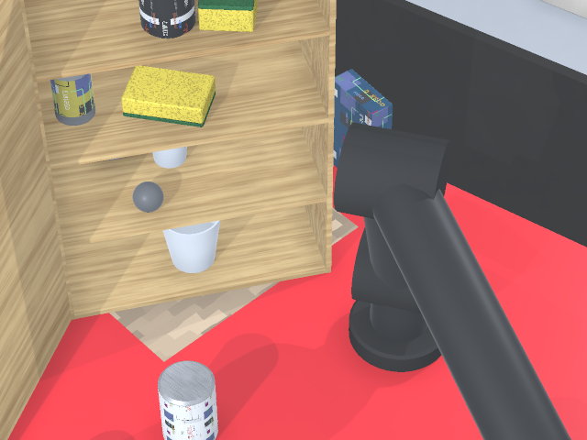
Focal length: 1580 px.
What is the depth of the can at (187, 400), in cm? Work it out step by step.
Real span ≈ 7.2 cm
Edge pixels: (159, 402), (215, 399)
Span in the image = √((215 − 159)² + (402 − 399)²) = 56 px
Depth = focal length × real span ÷ span in the image = 1580 × 7.2 ÷ 56 = 203.1 cm
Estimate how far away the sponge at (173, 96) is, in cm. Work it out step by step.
Real span ≈ 11.6 cm
Edge pixels: (125, 89), (212, 102)
Span in the image = √((212 − 125)² + (102 − 89)²) = 88 px
Depth = focal length × real span ÷ span in the image = 1580 × 11.6 ÷ 88 = 208.3 cm
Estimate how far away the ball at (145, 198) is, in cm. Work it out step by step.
Real span ≈ 4.1 cm
Edge pixels: (137, 207), (158, 186)
Span in the image = √((158 − 137)² + (207 − 186)²) = 30 px
Depth = focal length × real span ÷ span in the image = 1580 × 4.1 ÷ 30 = 215.9 cm
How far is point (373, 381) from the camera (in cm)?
217.3
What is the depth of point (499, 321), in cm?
171.8
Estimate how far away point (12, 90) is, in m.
1.872
